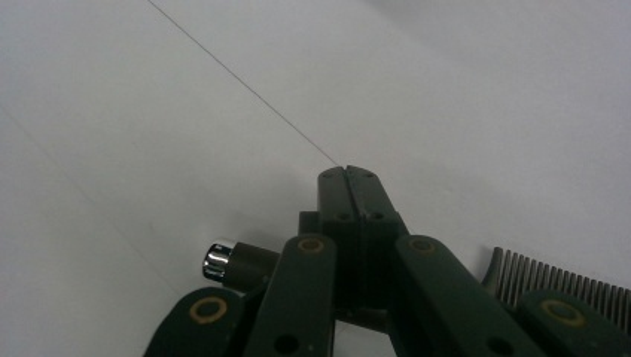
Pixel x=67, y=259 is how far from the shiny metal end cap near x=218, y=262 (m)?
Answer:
0.085 metres
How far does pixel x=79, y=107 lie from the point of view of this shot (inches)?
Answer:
6.4 inches
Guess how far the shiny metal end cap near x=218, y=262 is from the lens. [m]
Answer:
0.127 metres
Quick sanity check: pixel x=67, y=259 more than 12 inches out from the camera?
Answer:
no
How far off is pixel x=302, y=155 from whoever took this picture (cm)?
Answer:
15.0 centimetres
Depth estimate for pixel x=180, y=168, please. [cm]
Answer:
15.5 centimetres
